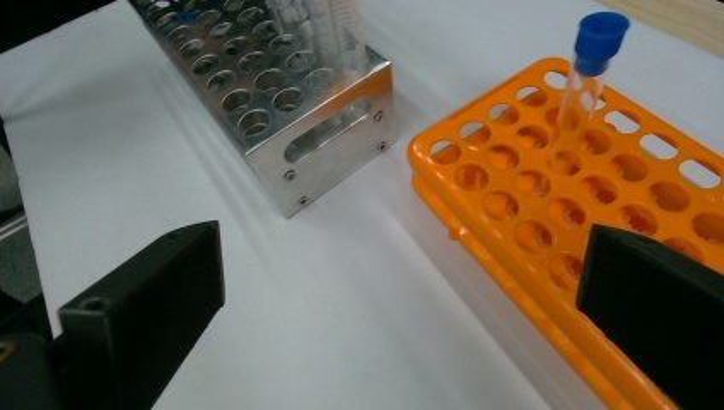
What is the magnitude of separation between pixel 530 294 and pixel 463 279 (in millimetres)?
49

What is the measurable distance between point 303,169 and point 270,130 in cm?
3.9

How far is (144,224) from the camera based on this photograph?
278mm

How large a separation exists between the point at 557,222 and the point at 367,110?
129 mm

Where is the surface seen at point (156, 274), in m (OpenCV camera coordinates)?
(-0.038, 0.013, 0.068)

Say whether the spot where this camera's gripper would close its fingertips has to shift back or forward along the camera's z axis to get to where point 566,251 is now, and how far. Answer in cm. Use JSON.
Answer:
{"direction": "forward", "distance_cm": 6.2}

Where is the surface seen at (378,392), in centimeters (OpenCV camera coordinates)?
(0.9, 10.1, 20.0)

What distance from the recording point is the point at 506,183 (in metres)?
0.197

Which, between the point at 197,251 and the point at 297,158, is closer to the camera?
the point at 197,251

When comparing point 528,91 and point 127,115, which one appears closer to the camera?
point 528,91

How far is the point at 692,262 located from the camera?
0.071 meters

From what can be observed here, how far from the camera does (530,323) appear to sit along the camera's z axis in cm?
20.6

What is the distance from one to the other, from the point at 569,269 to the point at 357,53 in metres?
0.160

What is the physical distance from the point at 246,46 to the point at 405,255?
0.172 m

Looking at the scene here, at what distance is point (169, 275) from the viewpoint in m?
0.071

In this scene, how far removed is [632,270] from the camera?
7.6cm

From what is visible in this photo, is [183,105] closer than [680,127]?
No

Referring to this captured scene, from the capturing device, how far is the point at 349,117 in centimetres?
23.6

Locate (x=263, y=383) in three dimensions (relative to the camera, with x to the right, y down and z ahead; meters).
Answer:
(-0.056, 0.102, 0.210)

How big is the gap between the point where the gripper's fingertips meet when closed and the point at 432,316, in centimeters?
12.3

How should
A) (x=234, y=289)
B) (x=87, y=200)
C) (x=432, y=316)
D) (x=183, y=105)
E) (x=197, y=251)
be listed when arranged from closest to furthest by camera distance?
(x=197, y=251)
(x=432, y=316)
(x=234, y=289)
(x=87, y=200)
(x=183, y=105)

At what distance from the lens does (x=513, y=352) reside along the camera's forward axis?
20.0 centimetres

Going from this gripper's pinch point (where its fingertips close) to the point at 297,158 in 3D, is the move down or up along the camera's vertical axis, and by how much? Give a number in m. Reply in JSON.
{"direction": "up", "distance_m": 0.035}

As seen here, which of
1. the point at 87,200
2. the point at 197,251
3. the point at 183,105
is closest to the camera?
the point at 197,251

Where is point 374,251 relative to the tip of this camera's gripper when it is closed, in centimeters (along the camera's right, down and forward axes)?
(0.0, 2.4, 12.9)

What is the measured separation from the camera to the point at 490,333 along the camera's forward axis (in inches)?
8.13

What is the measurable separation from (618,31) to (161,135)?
328 millimetres
